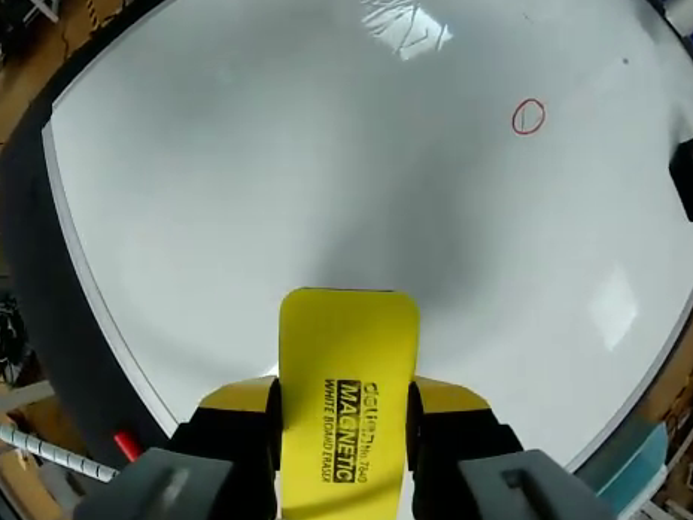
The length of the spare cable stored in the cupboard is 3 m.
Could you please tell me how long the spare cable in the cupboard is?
The spare cable in the cupboard is 3 m long.
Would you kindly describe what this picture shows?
A gripper holds a yellow magnetic whiteboard eraser over a white board that has a small red circle drawn on it.
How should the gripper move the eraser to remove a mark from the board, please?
Keep its wiping side flat against the board and rub back and forth over the mark with light, even pressure.
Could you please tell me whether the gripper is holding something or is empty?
Holding something
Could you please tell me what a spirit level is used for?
A spirit level is used to check whether a surface is perfectly horizontal or vertical.
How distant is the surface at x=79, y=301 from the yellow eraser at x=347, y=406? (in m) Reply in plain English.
~0.238 m
